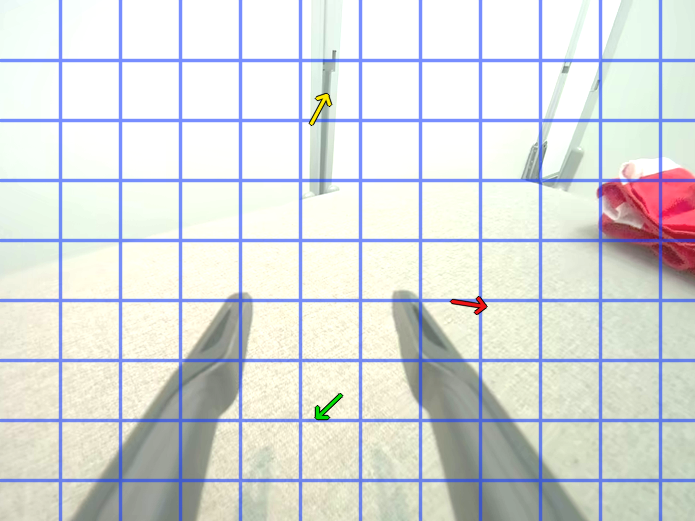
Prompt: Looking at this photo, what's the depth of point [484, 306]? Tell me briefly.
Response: Maybe 9.5 inches.

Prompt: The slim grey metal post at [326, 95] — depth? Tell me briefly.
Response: The camera is 27.6 inches from the slim grey metal post at [326, 95].

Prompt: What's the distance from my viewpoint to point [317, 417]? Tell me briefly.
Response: It's roughly 6.2 inches from the lens.

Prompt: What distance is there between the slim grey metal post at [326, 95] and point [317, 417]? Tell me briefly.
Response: The distance is about 26.4 inches.

